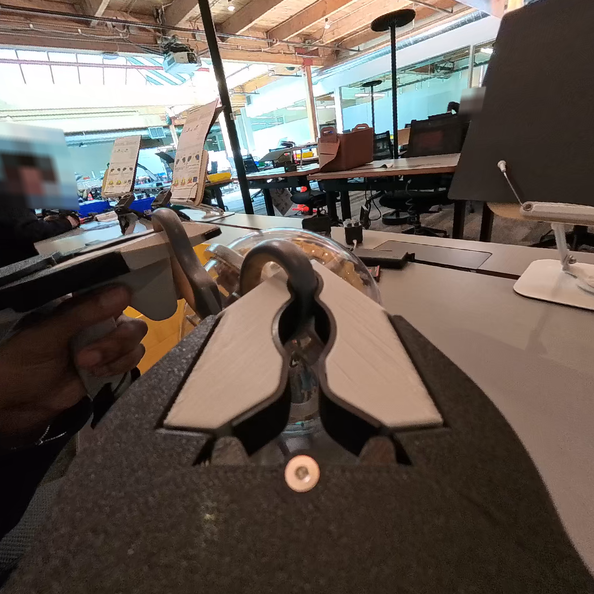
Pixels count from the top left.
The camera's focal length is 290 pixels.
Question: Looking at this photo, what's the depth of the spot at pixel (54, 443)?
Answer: 0.223 m

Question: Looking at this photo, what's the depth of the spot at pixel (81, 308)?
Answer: 0.192 m

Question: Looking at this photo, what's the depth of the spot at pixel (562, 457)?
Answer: 0.237 m

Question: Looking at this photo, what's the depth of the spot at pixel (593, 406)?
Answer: 0.269 m

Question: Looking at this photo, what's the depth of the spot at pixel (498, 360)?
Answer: 0.339 m

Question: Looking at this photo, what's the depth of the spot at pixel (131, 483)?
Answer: 0.057 m

